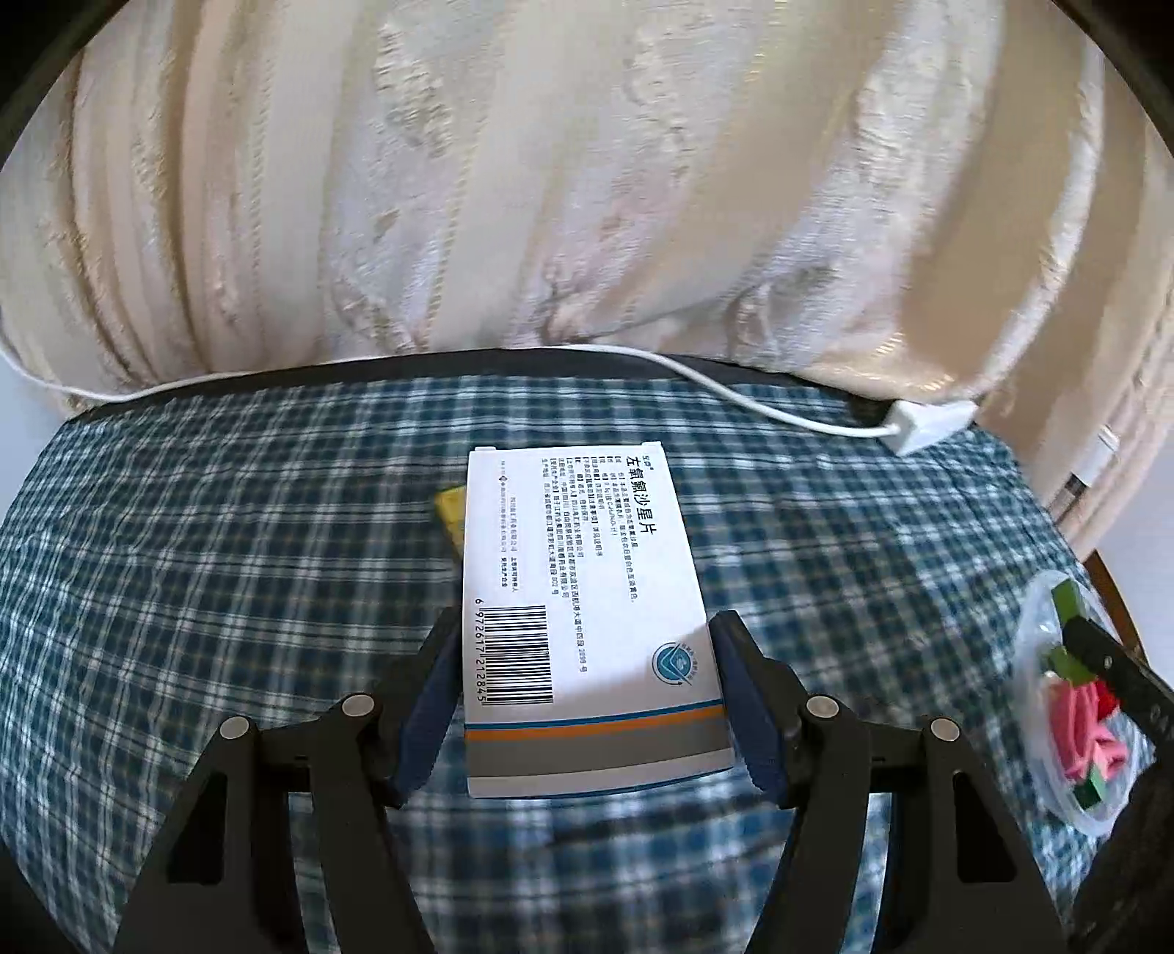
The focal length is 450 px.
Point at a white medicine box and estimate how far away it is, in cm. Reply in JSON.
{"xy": [580, 610], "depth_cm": 11.2}
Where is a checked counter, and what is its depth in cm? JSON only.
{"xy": [221, 573], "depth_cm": 19.2}
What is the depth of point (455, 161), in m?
0.243
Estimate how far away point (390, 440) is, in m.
0.283
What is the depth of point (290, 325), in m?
0.306
